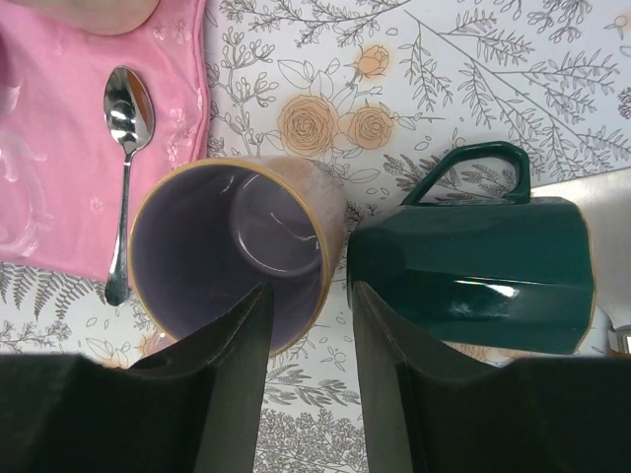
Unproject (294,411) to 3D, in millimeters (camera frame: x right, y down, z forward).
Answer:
(-17, 133, 301)

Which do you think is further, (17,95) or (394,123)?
(17,95)

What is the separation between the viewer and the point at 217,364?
7.1cm

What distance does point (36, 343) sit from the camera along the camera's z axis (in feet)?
1.062

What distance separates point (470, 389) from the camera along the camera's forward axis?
43mm

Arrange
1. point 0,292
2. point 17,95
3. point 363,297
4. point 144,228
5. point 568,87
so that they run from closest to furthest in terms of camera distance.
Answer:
point 363,297 → point 144,228 → point 568,87 → point 17,95 → point 0,292

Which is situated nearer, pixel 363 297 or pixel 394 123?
pixel 363 297

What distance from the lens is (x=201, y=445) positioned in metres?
0.063

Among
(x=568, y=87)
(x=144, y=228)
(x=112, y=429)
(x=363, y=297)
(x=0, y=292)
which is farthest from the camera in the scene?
(x=0, y=292)

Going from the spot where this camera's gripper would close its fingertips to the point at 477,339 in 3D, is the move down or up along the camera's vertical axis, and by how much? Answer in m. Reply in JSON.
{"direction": "down", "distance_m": 0.030}

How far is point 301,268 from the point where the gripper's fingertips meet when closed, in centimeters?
10.0

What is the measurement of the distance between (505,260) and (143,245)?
16.1 centimetres

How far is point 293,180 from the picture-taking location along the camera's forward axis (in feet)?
0.502

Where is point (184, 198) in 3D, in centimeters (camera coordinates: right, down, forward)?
(-6.0, -1.9, 17.8)

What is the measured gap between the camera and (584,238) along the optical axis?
172 millimetres

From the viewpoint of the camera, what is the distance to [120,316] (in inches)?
12.02

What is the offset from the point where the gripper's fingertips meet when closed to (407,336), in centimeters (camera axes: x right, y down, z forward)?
(2.3, 0.3, -6.0)

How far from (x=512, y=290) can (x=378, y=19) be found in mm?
174

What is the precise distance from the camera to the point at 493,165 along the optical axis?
0.240 m

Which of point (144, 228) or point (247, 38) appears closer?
point (144, 228)

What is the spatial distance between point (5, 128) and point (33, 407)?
0.327 metres

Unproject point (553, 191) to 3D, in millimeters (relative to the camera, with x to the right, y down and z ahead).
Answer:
(147, -30, 237)

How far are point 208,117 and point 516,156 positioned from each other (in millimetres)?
189

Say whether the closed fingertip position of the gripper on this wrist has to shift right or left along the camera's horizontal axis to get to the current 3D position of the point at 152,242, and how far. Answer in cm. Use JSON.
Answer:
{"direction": "left", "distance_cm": 6.9}

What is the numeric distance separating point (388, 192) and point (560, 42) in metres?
0.129

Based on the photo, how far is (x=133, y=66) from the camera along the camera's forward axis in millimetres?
251

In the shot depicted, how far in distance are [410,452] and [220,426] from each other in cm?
3.3
